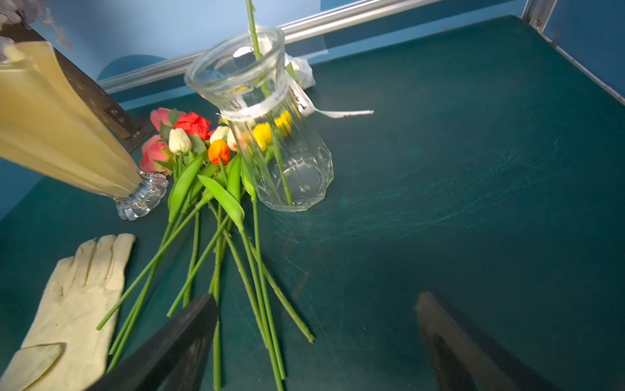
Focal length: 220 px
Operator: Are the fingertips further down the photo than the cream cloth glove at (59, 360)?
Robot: no
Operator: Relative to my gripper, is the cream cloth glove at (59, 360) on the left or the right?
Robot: left
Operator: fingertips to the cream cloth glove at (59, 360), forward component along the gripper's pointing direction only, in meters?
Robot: about 0.082 m
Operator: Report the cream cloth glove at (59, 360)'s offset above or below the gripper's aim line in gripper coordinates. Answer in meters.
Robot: down 0.202 m
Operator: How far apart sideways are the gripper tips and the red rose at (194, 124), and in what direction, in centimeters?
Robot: left 22.8 cm
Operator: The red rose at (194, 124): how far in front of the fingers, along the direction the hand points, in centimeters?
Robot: about 35.6 cm
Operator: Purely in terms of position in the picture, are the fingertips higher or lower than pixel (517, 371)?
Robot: higher
